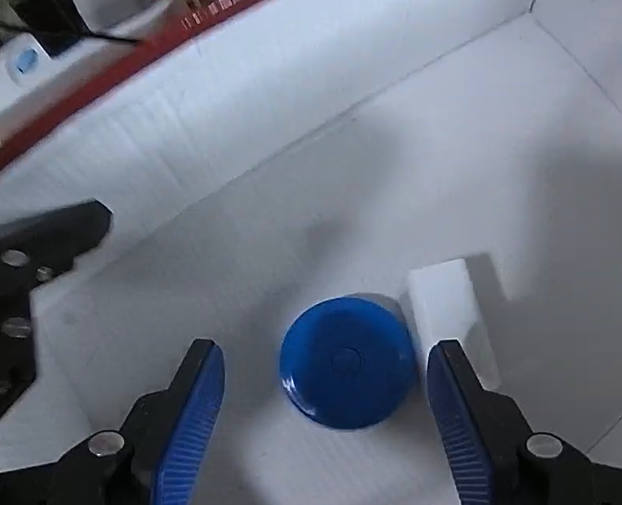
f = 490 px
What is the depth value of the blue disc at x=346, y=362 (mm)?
approximately 173 millimetres

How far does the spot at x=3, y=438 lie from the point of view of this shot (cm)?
approximately 13 centimetres

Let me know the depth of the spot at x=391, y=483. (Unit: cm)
approximately 17 centimetres

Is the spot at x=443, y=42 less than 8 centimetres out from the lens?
no

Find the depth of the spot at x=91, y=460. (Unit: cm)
approximately 7 centimetres

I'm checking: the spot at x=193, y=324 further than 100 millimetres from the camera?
yes

